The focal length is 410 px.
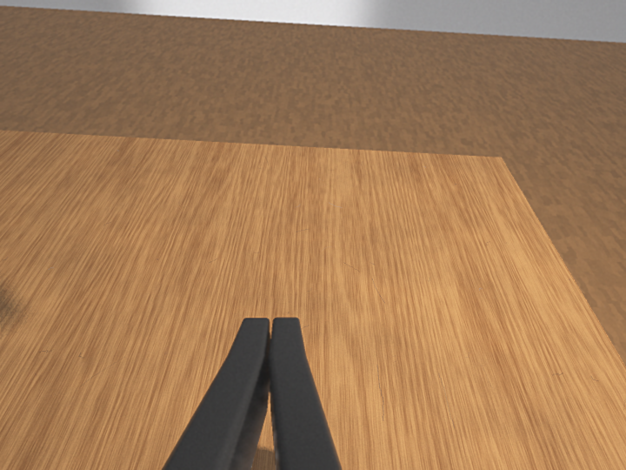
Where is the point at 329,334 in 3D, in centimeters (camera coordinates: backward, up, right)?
(-29.7, -7.2, 1.2)

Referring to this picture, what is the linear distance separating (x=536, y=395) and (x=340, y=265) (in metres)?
0.167

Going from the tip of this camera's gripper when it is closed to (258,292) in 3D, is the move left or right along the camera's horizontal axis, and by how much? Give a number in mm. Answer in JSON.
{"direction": "left", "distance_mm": 29}

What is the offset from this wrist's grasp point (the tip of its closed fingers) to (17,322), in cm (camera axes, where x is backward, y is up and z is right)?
(-16.1, -2.7, -19.6)

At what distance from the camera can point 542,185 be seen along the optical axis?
2.091 m

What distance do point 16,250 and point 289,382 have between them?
0.343 metres

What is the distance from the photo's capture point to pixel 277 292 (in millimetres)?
323

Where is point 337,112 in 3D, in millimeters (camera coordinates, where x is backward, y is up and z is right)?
(-2586, 766, 155)

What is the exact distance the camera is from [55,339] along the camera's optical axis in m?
0.284

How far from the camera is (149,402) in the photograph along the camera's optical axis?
0.834 feet

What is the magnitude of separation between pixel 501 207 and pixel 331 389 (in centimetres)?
26.8

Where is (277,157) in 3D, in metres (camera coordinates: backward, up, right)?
(-0.468, 0.087, -0.040)

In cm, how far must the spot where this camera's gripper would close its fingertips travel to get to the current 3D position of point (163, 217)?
28.7

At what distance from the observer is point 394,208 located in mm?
410

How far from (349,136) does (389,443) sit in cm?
224.3

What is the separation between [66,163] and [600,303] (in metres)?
1.751

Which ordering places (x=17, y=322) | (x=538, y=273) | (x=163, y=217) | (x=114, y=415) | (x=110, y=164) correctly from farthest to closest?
(x=110, y=164)
(x=163, y=217)
(x=538, y=273)
(x=17, y=322)
(x=114, y=415)

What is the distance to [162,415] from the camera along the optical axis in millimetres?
249

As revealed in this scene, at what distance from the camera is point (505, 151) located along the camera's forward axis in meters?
2.326

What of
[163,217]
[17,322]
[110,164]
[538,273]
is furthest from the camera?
[110,164]

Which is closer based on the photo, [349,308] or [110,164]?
[349,308]

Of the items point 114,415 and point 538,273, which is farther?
point 538,273

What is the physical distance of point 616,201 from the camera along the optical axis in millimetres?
2021

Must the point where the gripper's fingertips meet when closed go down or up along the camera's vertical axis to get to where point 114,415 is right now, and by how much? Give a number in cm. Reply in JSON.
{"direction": "down", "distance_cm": 7.3}

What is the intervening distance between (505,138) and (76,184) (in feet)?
8.216

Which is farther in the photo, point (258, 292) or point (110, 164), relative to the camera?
point (110, 164)

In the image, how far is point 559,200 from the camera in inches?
78.85
